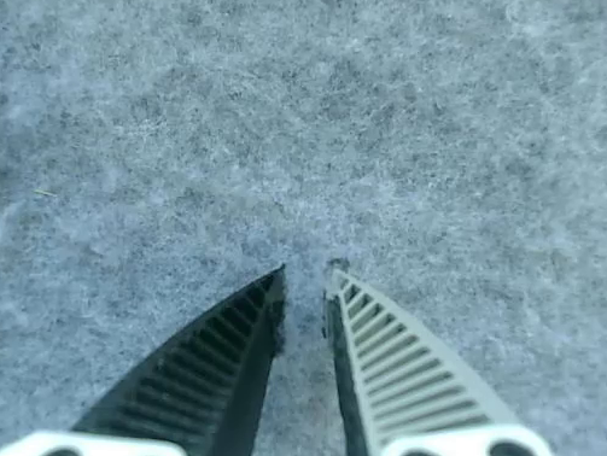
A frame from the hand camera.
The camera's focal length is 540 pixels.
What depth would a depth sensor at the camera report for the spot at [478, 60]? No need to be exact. 130 mm
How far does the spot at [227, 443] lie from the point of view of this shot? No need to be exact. 90 mm
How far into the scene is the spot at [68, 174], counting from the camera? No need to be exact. 141 mm
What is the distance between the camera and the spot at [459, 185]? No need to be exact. 131 mm
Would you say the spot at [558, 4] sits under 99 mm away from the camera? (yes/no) no
